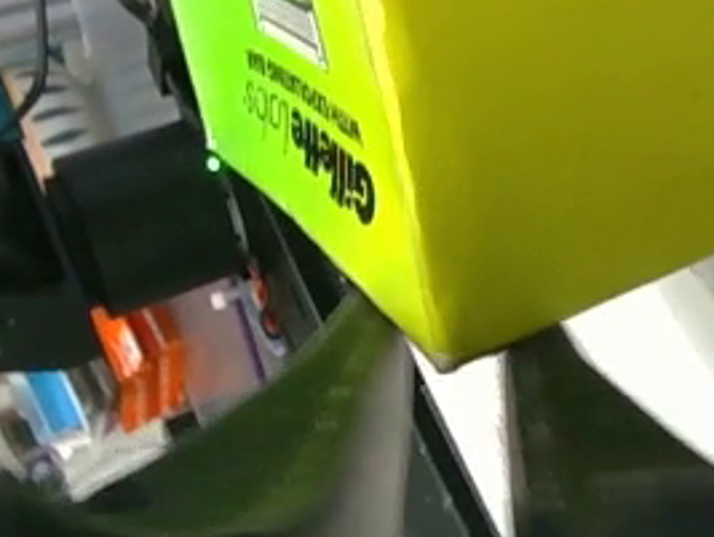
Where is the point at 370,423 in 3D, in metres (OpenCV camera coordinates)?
(0.001, 0.014, 0.098)

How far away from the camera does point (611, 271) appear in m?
0.112

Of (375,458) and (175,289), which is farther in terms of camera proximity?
(175,289)

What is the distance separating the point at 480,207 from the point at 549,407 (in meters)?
0.022

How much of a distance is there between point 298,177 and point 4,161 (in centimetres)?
26.1

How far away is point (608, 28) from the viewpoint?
101mm

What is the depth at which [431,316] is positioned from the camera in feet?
0.361

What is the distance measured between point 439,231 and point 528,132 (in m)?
0.013

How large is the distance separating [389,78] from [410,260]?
0.066 ft

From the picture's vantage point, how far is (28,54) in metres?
0.702

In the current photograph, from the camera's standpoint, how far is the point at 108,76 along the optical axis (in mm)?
588

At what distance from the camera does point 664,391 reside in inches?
7.09

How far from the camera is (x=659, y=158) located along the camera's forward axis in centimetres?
10.8

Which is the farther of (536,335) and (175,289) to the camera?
(175,289)

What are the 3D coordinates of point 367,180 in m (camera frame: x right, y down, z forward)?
(0.001, -0.010, 0.114)

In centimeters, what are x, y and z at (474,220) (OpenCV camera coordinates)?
(1.2, -0.5, 10.5)

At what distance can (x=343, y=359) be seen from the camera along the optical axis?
0.110 meters

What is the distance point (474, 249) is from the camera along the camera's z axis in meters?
0.107

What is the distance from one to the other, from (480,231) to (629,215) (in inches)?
0.68
